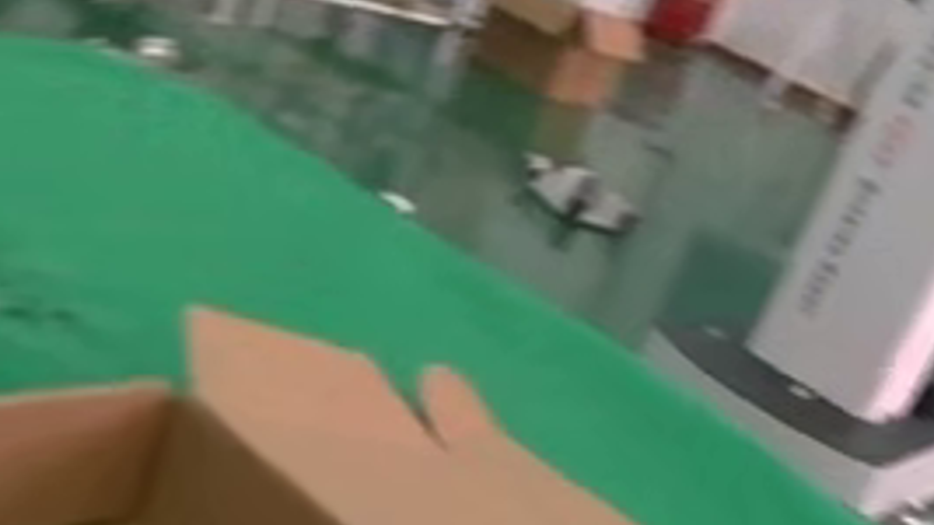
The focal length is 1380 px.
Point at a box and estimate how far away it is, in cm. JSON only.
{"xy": [557, 47], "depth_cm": 572.6}
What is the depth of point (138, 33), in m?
4.283
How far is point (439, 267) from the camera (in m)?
0.838
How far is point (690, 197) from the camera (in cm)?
500.3
